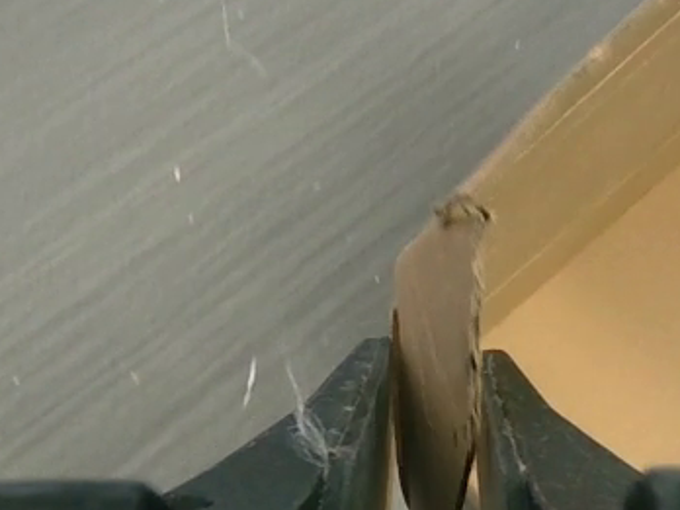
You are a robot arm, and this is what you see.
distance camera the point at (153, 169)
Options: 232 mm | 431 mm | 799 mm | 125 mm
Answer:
431 mm
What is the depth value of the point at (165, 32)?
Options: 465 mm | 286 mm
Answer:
465 mm
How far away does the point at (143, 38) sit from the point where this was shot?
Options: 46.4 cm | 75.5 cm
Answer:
46.4 cm
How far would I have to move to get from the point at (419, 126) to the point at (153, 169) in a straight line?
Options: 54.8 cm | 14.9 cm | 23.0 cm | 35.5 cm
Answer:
14.9 cm
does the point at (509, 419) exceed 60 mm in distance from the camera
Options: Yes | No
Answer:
Yes
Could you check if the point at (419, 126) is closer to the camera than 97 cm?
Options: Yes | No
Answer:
Yes
